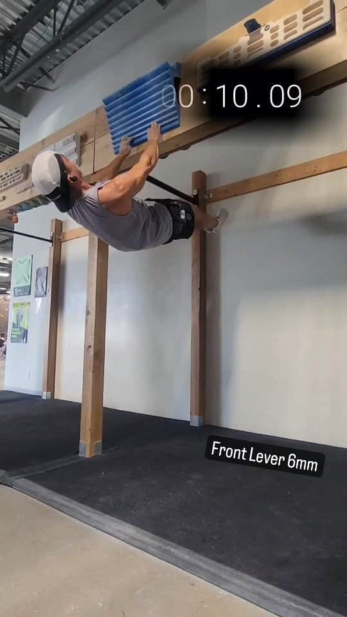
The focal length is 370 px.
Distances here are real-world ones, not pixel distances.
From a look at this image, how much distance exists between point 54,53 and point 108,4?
3.29 feet

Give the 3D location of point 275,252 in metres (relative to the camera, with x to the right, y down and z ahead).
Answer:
(0.91, -0.50, 3.34)

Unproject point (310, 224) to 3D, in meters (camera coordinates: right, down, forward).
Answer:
(1.16, -0.71, 3.14)

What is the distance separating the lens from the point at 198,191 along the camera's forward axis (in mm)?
3770

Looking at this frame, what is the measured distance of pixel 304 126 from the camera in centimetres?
327

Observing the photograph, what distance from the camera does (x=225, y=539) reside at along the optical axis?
1.54m

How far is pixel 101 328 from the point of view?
284cm

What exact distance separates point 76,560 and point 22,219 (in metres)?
5.72

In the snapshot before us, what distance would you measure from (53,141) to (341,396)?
122 inches

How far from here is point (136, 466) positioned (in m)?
2.44

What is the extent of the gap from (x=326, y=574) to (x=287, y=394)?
1905 mm

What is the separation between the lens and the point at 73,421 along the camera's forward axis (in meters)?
3.71

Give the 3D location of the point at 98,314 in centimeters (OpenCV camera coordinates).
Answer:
(-57, 5, 284)

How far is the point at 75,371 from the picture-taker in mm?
4961

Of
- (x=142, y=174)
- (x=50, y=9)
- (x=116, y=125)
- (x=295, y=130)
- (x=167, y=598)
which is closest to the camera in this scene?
(x=167, y=598)

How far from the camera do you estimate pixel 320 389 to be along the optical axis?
118 inches

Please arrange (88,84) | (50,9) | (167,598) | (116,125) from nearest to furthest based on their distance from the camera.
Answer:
(167,598), (116,125), (50,9), (88,84)

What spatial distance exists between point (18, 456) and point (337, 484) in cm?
210

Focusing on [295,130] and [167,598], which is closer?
[167,598]

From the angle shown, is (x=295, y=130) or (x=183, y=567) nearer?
(x=183, y=567)

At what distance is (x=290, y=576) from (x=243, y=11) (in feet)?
15.1

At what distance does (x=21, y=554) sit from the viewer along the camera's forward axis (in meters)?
1.50

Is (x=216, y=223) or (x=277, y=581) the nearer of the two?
(x=277, y=581)
